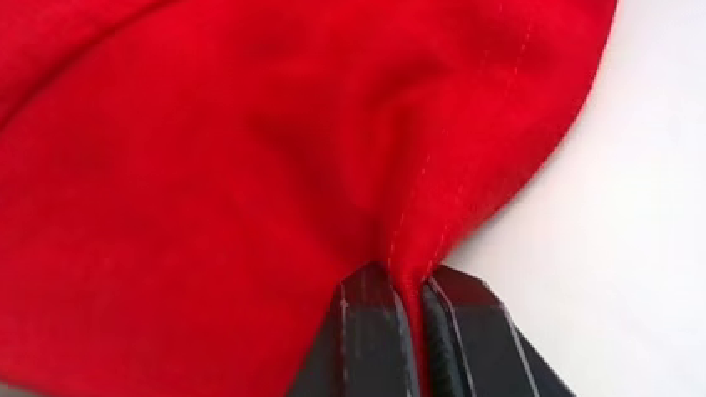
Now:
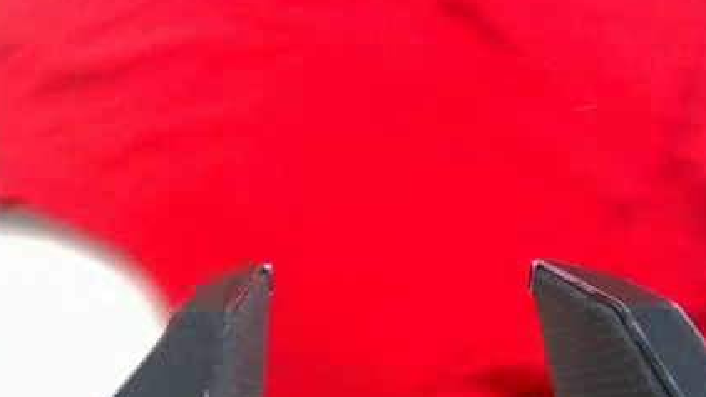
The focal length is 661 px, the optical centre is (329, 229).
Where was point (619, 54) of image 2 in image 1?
out of view
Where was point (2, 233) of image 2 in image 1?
out of view
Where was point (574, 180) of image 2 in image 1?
out of view
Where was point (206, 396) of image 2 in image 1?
on the gripper
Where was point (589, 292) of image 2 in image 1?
on the gripper
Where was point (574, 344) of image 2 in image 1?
on the gripper
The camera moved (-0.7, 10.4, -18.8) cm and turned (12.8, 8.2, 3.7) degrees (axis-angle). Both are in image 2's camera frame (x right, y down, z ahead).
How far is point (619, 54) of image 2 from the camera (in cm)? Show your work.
In image 1: out of view, so can't triangulate
Depth ≈ 27.2 cm
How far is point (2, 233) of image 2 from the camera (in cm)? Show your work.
In image 1: out of view, so can't triangulate
Depth ≈ 22.8 cm
